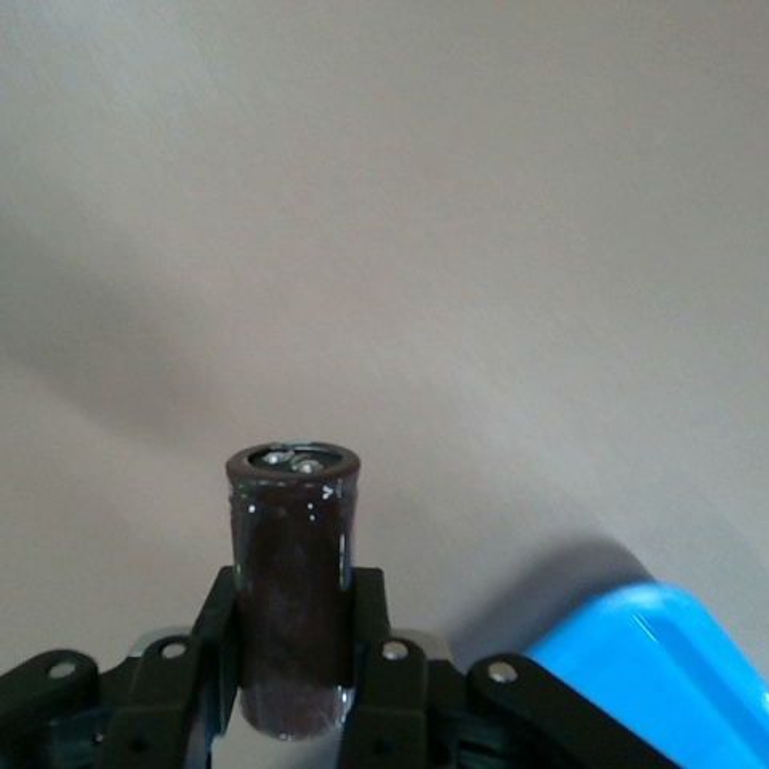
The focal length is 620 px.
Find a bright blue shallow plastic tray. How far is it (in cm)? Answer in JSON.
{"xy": [644, 652], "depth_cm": 30.8}
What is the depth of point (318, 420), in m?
0.26
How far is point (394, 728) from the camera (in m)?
0.09
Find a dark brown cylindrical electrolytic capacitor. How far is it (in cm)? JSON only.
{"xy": [292, 489], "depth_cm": 12.4}
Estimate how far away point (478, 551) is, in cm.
28.7
